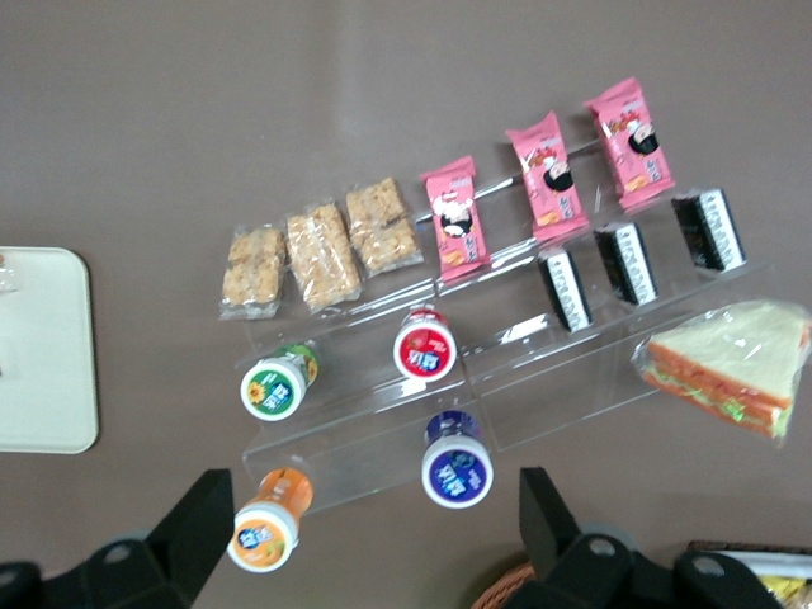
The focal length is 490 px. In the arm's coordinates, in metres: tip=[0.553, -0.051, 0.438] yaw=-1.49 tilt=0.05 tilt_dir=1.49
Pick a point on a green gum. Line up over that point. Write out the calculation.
Green gum: at (277, 383)
Where the gripper would land: (419, 327)
Error right in the image ~ -0.129 m
Error up in the image ~ -0.050 m
Image right, in the arm's axes = (cos(yaw), sin(yaw)) = (cos(-1.49), sin(-1.49)) = (0.081, -0.997)
Image up, in the arm's axes = (-sin(yaw), cos(yaw)) = (0.997, 0.081)
Move = error right * image right + error up * image up = -0.129 * (0.081, -0.997) + (-0.050) * (0.997, 0.081) = (-0.060, 0.125) m
New position = tip + move = (0.553, -0.051) + (-0.060, 0.125) = (0.493, 0.074) m
Distance to move = sqrt((-0.060)**2 + 0.125**2) = 0.139 m
Lined up before moving (within 0.02 m)? 0.139 >= 0.02, so no
